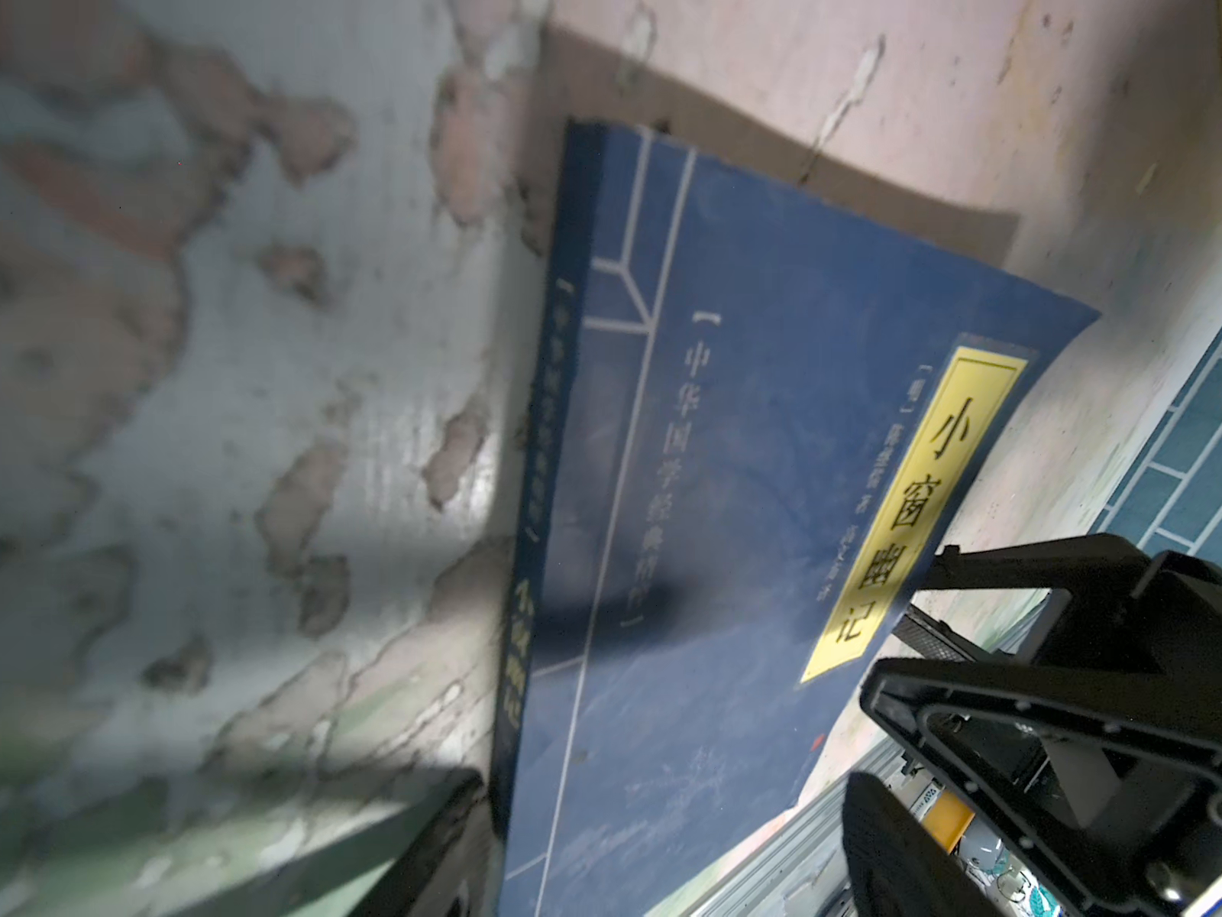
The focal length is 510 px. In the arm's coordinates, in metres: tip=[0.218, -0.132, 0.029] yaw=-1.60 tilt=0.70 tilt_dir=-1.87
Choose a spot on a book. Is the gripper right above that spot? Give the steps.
Book: pixel (707, 516)
Spot straight below the gripper: (623, 749)
Gap right in the image ≈ 0.017 m
Gap up in the image ≈ 0.046 m
Image right, in the arm's axes = (cos(yaw), sin(yaw)) = (cos(-1.60), sin(-1.60)) = (-0.029, -1.000)
Image up, in the arm's axes = (-sin(yaw), cos(yaw)) = (1.000, -0.029)
Move = gap right × image right + gap up × image up = 0.017 × (-0.029, -1.000) + 0.046 × (1.000, -0.029) = (0.046, -0.018) m
New position = tip + move = (0.218, -0.132) + (0.046, -0.018) = (0.264, -0.150) m
Distance to move = √(0.046² + (-0.018)²) = 0.049 m
Lined up (within 0.02 m)? 0.049 ≥ 0.02, so no
